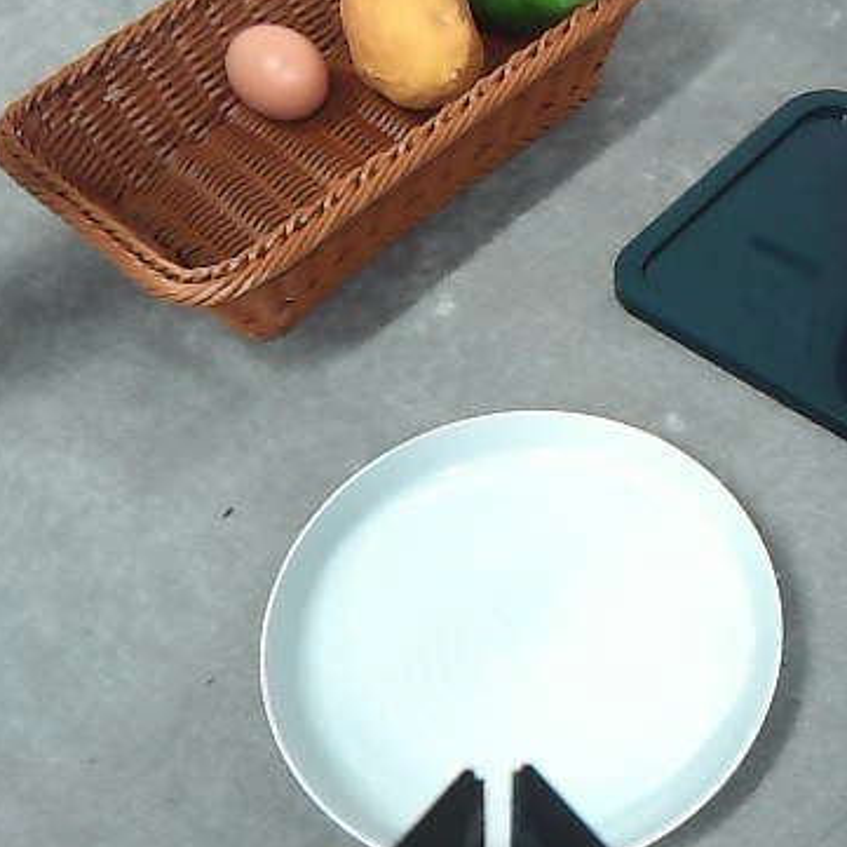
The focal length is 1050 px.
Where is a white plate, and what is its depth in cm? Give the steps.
Location: (538, 587)
Edges: (263, 694), (776, 591)
Apparent span = sqrt((776 - 263)**2 + (694 - 591)**2) = 523 px
True span ~ 18.3 cm
Distance from the camera = focal length * true span / apparent span = 1050 * 18.3 / 523 = 36.7 cm
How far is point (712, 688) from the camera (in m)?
0.36
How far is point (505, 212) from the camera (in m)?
0.51
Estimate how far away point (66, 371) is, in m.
0.50
